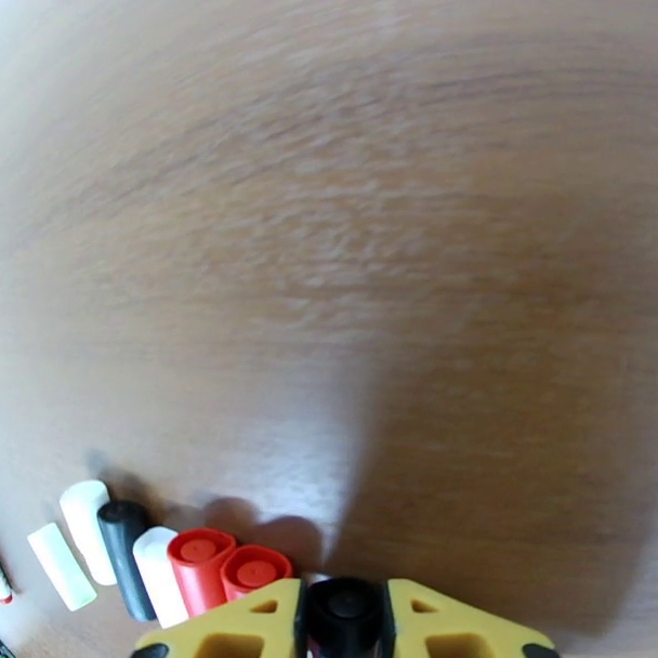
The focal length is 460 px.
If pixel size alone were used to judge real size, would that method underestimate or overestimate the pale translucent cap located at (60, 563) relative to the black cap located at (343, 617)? underestimate
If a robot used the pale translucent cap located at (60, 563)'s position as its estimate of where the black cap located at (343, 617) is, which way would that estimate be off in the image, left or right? left
